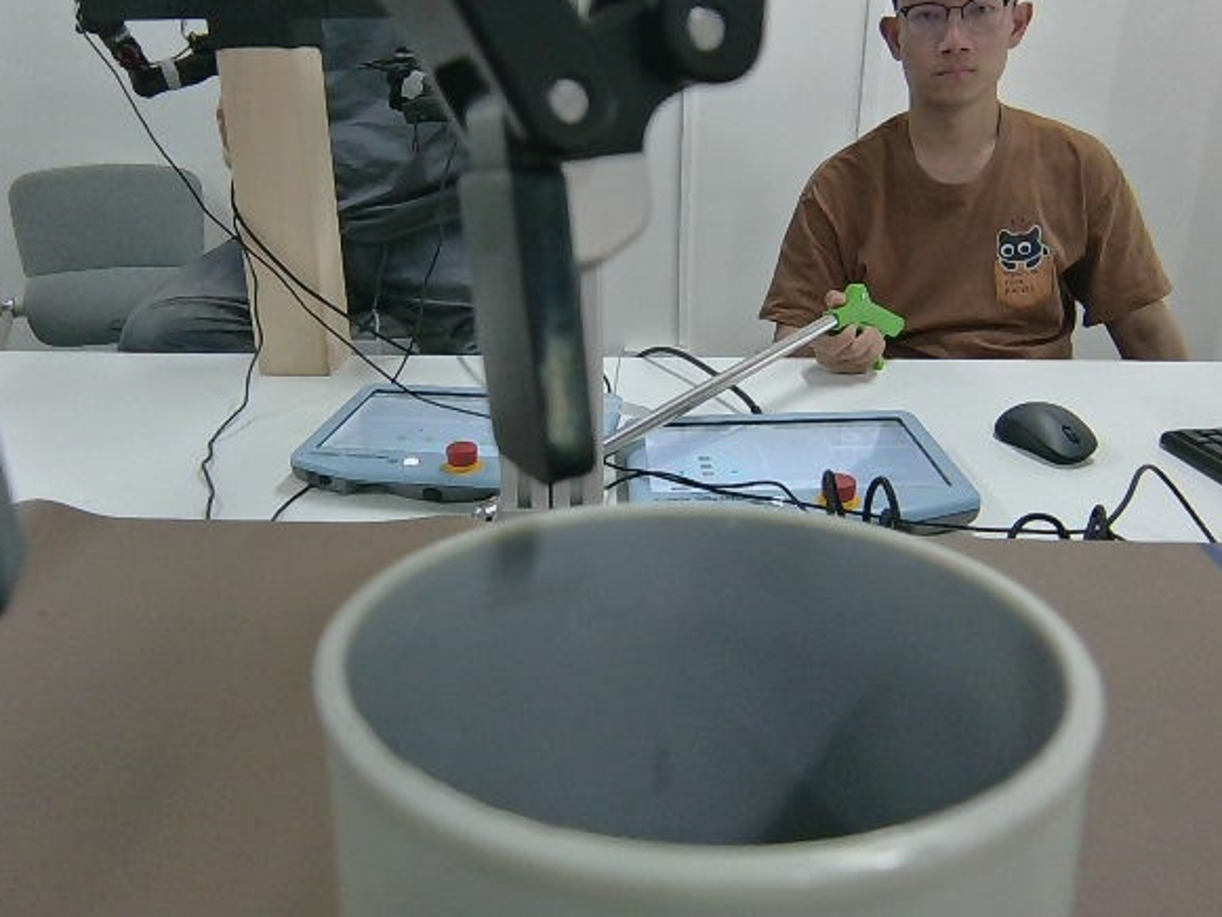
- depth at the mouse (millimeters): 976
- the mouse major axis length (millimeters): 96
